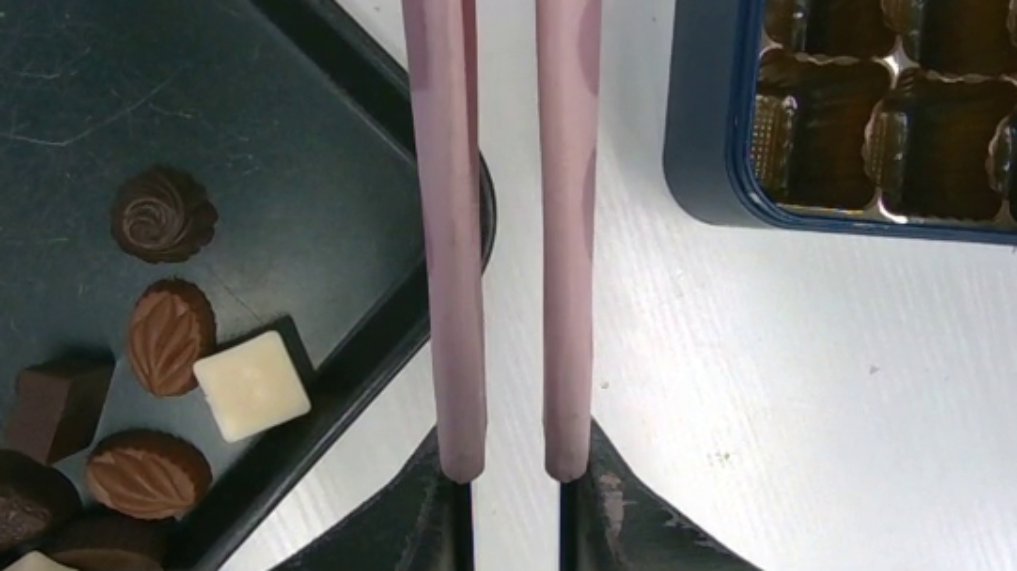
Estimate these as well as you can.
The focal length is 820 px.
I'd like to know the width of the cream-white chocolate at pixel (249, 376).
1.1 inches
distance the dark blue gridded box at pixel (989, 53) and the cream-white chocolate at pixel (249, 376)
9.9 inches
